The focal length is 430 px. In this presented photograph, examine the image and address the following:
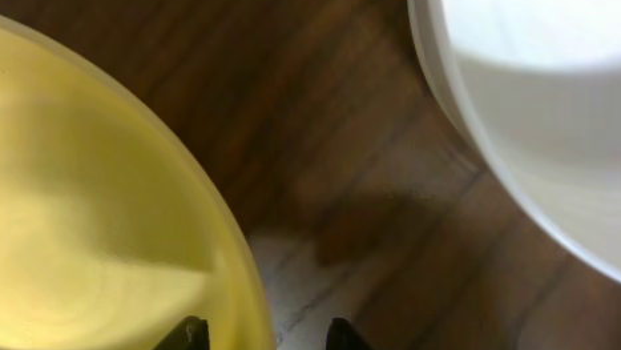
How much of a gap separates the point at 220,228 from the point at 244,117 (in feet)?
0.091

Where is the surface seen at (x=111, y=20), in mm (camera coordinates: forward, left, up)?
(98, 47, 36)

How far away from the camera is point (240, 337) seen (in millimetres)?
106

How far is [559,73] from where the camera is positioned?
10.9cm

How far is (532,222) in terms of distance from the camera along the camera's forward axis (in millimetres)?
116

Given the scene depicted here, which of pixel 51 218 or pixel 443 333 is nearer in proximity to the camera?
pixel 51 218

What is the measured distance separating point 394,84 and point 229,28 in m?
0.041

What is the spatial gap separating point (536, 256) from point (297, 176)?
0.066m

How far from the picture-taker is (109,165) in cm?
9.8

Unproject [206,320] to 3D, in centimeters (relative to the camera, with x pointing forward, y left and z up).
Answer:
(10.6, 2.7, -3.7)

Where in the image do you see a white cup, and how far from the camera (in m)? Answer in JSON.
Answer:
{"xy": [572, 93], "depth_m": 0.110}

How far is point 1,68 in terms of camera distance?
0.090m

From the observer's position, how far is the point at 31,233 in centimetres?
10.0

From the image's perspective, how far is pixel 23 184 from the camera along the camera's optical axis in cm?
9.7

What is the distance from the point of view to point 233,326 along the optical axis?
0.347 feet

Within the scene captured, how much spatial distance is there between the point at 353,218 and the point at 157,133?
2.08 inches
